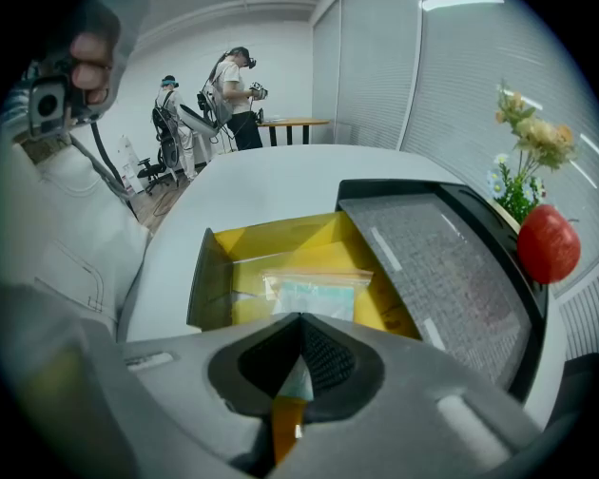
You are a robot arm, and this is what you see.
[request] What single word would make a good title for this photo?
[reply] Unboxing
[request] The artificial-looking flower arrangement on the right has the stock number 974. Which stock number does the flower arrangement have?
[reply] 974
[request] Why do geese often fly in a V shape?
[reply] Flying in a V helps geese save energy by using the lift from the bird ahead.
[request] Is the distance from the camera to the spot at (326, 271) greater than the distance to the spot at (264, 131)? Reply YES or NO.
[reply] NO
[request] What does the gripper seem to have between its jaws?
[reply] Something thin and orange-yellow
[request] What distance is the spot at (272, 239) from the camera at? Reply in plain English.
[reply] Approximately 13.8cm.
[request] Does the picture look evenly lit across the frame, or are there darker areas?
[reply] Bright room, dark corners
